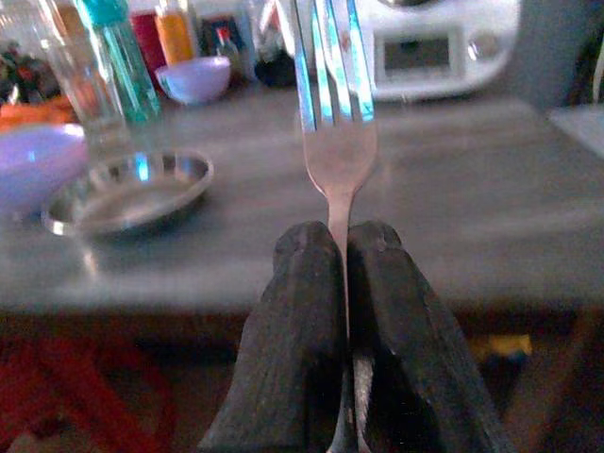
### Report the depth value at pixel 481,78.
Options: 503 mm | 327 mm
503 mm

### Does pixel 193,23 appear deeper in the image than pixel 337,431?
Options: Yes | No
Yes

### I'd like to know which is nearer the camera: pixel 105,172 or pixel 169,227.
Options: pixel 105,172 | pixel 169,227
pixel 169,227

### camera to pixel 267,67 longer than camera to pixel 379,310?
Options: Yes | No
Yes

